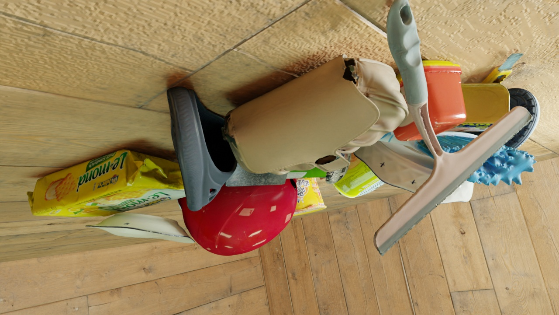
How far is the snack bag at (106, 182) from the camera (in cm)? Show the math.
Opposite edges: (28, 203), (179, 167)
Physical size parallel to the image plane ≈ 25.1 cm
Apparent size = sqrt((179 - 28)^2 + (203 - 167)^2) = 155 px
Focal length ≈ 400 px
Depth = focal length * physical size / apparent size = 400 * 25.1 / 155 = 64.8 cm
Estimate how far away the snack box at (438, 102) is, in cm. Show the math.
Opposite edges: (436, 60), (436, 134)
Physical size parallel to the image plane ≈ 9.2 cm
Apparent size = 134 - 60 = 74 px
Depth = focal length * physical size / apparent size = 400 * 9.2 / 74 = 49.7 cm
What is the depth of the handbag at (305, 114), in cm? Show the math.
Opposite edges: (238, 163), (397, 81)
Physical size parallel to the image plane ≈ 20.9 cm
Apparent size = sqrt((397 - 238)^2 + (163 - 81)^2) = 179 px
Depth = focal length * physical size / apparent size = 400 * 20.9 / 179 = 46.7 cm
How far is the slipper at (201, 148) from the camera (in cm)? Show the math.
Opposite edges: (175, 86), (204, 206)
Physical size parallel to the image plane ≈ 15.4 cm
Apparent size = sqrt((204 - 175)^2 + (206 - 86)^2) = 123 px
Depth = focal length * physical size / apparent size = 400 * 15.4 / 123 = 50.1 cm
